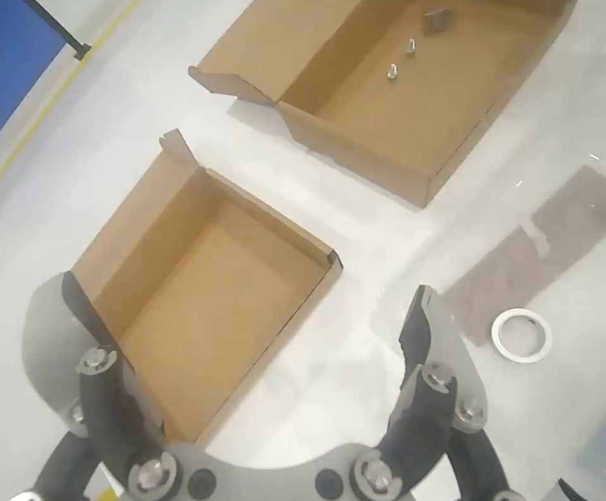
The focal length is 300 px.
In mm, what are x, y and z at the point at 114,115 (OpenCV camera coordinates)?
(-1229, -889, 1888)

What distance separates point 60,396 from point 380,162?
335 mm

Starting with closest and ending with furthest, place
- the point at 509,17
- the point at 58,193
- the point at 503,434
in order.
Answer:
the point at 503,434
the point at 509,17
the point at 58,193

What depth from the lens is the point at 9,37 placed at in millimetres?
1949

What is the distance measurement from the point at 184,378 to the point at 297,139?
1.187 feet

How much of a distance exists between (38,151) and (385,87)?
9.142 ft

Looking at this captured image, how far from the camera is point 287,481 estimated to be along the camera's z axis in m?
0.056

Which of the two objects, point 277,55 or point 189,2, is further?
point 189,2

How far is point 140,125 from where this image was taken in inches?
68.45

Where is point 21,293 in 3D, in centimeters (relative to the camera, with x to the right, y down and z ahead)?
(-174.1, 25.8, 162.4)

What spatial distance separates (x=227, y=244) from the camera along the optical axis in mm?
419

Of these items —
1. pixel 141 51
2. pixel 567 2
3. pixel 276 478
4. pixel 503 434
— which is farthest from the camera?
pixel 141 51

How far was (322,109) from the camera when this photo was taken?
17.65 inches

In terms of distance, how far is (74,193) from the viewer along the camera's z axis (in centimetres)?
175.1

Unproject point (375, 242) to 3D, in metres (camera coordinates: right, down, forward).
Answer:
(0.084, -0.008, 0.365)

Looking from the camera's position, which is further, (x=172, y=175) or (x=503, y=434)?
(x=172, y=175)

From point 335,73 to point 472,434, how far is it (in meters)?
0.464

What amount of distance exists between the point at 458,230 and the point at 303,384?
24.0 cm

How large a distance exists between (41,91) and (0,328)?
202.0cm

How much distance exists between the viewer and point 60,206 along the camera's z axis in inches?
69.34

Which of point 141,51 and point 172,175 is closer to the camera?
point 172,175

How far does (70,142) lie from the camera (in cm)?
198.6

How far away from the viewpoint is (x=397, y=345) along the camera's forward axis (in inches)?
12.55
